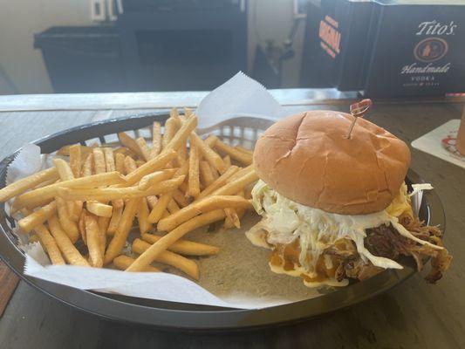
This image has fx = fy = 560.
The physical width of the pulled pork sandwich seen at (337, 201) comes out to 11.6 cm.
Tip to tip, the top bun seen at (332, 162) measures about 9.8 cm.
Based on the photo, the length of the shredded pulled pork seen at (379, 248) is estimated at 11.2 cm.
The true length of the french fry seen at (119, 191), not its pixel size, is 8.8 cm.
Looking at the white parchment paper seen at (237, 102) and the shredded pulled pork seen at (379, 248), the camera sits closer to the shredded pulled pork.
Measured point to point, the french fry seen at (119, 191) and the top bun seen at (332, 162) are 15.0 cm apart.
